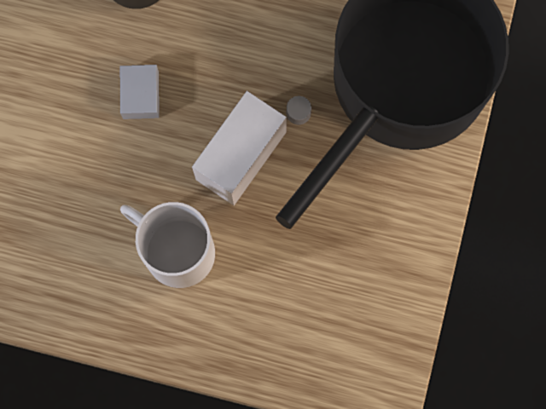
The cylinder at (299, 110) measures 0.03 m across.
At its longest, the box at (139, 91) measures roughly 0.06 m.
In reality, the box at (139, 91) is 0.05 m wide.
